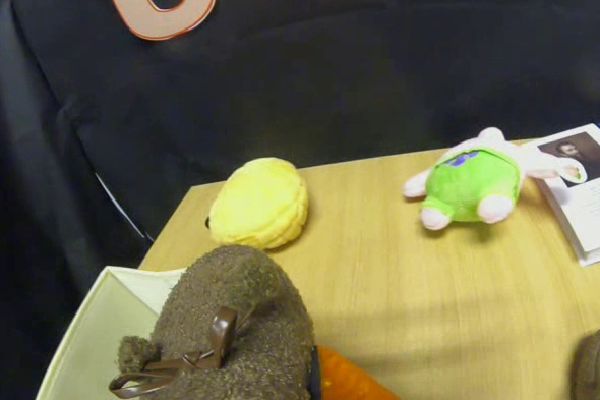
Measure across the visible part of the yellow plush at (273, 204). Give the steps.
Real span ≈ 14.3 cm
Endpoints: (213, 204), (307, 204)
Apparent span = 307 − 213 = 94 px
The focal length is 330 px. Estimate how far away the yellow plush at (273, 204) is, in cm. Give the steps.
Distance from the camera = focal length × real span / apparent span = 330 × 14.3 / 94 = 50.2 cm
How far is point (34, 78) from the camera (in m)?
0.61
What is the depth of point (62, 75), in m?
0.66
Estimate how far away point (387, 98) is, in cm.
63.0
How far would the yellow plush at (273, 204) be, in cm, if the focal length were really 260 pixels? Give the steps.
Distance from the camera = focal length × real span / apparent span = 260 × 14.3 / 94 = 39.6 cm
